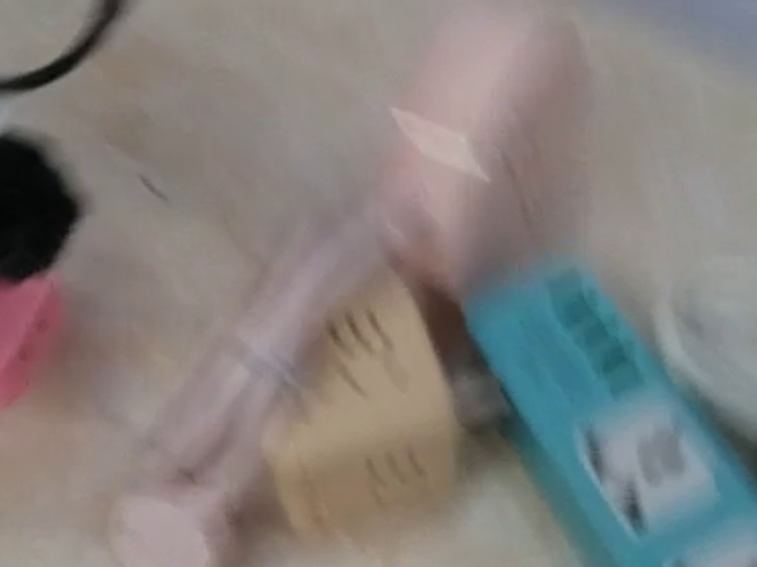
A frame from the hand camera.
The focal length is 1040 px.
Query: What's the minimum gripper opening that fits around the beige socket block?
A) 8 cm
B) 6 cm
C) 4 cm
Result: B
Query: how far is the beige socket block at (366, 447) from the teal power strip at (696, 563) in real life
A) 10 cm
B) 43 cm
C) 5 cm
D) 21 cm
Result: A
